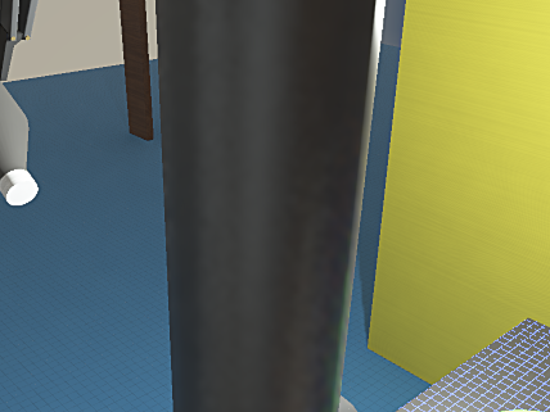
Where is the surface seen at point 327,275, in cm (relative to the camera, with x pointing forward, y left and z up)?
(28.0, -2.1, -2.8)

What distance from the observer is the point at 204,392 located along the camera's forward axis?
0.301 m

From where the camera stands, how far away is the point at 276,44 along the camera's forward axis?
231 millimetres

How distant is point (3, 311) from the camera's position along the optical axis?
2.053 m

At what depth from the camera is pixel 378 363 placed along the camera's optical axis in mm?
1860

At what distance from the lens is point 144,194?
113.79 inches

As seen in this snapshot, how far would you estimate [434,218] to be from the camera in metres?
1.638

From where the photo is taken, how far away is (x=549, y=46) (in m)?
1.343

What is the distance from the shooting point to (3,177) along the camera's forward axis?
638 millimetres

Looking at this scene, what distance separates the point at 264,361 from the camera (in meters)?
0.285
